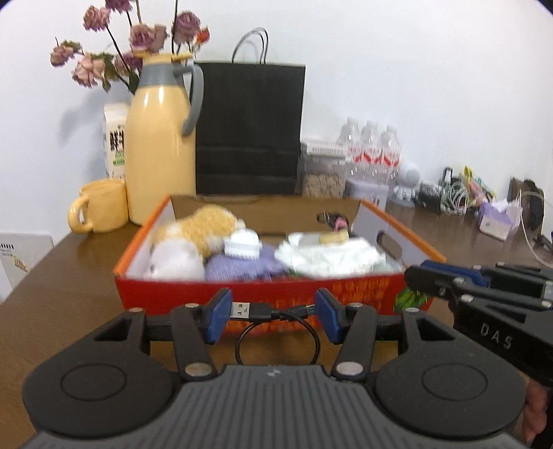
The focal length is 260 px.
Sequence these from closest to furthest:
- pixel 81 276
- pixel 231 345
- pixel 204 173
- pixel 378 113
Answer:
pixel 231 345 < pixel 81 276 < pixel 204 173 < pixel 378 113

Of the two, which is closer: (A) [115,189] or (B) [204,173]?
(A) [115,189]

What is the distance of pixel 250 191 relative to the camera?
583 millimetres

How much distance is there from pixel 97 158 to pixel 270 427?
79.5 centimetres

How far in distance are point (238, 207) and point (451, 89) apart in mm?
825

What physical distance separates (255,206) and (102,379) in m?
0.369

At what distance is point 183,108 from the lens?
1.275 feet

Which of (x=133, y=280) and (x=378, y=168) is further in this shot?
(x=378, y=168)

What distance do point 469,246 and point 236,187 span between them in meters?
0.553

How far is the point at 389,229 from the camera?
1.162ft

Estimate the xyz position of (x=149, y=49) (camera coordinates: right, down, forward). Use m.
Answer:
(-0.236, -0.342, 0.356)

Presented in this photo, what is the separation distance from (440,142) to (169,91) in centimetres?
81.4

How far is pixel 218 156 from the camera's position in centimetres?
54.8

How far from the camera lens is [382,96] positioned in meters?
0.631

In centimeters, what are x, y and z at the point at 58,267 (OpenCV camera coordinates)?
(-32.2, 5.4, 28.0)

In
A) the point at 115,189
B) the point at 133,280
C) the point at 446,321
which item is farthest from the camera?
the point at 115,189

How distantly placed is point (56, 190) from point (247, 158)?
0.644 meters

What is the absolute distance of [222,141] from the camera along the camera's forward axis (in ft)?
1.768

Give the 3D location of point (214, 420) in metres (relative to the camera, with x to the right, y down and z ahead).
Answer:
(-0.012, 0.039, 0.041)

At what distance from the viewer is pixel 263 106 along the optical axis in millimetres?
517

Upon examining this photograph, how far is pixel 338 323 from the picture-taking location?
3.91 inches

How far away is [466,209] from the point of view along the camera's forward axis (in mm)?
696

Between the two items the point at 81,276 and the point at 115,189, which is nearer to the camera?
the point at 81,276
